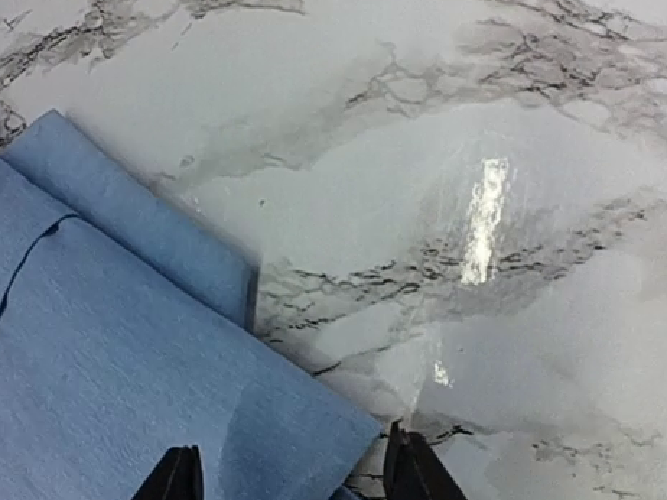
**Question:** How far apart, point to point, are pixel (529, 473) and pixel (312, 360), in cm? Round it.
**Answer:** Around 7 cm.

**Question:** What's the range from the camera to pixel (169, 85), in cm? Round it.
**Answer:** About 17 cm from the camera.

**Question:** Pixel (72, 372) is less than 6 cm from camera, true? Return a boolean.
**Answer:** false

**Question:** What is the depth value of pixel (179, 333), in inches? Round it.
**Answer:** About 5 in.

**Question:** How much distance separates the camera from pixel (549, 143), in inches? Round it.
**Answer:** I'd estimate 5 in.

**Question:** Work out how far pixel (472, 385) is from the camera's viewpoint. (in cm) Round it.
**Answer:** 13 cm or so.

